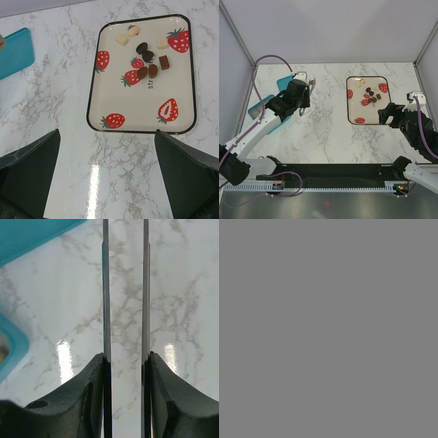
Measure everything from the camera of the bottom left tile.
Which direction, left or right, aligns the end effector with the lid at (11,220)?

For the lid at (11,220), it's left.

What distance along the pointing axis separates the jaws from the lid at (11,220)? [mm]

About 251mm.

